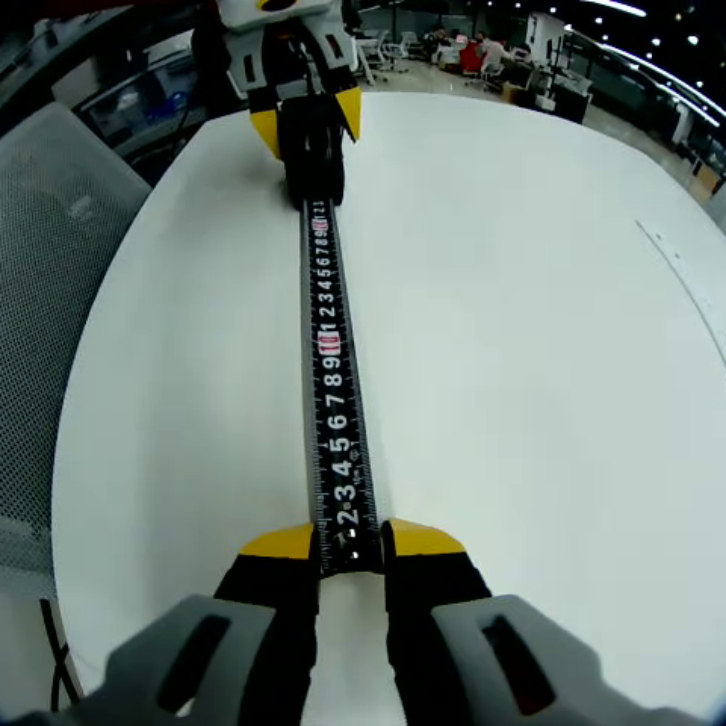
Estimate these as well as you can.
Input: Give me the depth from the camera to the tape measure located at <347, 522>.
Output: From where the picture was taken, the tape measure located at <347, 522> is about 11.1 cm away.
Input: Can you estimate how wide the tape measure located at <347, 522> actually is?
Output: Measured across, the tape measure located at <347, 522> comes to 2.3 cm.
